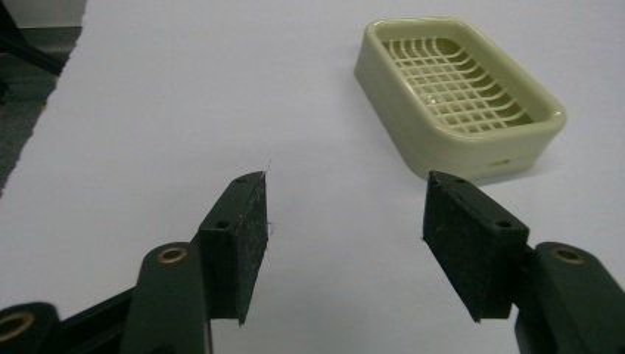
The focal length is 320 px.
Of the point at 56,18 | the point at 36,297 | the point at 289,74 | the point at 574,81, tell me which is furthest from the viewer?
the point at 56,18

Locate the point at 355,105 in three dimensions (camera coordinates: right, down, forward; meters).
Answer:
(0.029, -0.048, 0.212)

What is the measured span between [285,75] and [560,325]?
209mm

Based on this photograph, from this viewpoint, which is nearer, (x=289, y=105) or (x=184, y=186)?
(x=184, y=186)

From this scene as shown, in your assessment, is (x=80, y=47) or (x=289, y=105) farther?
(x=80, y=47)

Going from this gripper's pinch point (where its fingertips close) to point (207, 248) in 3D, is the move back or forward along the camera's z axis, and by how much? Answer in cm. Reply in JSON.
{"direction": "back", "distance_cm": 4.5}

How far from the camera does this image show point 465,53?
0.748ft

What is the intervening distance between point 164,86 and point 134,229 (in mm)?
107

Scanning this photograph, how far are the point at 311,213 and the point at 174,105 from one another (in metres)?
0.114

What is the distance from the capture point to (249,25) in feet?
0.871

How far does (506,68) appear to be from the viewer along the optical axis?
0.201 meters

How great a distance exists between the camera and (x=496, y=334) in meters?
0.130

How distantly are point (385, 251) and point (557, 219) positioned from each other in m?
0.099

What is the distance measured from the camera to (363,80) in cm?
22.0

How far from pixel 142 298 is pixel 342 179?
13.0cm

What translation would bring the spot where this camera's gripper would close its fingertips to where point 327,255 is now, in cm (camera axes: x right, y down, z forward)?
(-0.3, 2.8, 3.2)

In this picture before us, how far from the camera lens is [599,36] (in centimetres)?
30.4

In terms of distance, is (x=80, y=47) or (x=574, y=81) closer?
(x=80, y=47)

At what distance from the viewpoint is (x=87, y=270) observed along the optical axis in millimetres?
133

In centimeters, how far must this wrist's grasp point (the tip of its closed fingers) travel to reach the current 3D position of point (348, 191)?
5.6

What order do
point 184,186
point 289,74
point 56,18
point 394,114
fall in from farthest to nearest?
point 56,18
point 289,74
point 394,114
point 184,186

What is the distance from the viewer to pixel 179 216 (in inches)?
5.99

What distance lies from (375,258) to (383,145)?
0.074 m

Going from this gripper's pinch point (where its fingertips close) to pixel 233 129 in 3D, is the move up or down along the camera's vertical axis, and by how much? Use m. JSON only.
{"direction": "up", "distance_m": 0.036}

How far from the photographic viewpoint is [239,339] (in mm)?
122

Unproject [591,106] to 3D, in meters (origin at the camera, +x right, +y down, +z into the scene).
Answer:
(0.206, -0.052, 0.234)

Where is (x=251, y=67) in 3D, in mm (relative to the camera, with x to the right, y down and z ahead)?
(-44, -79, 230)
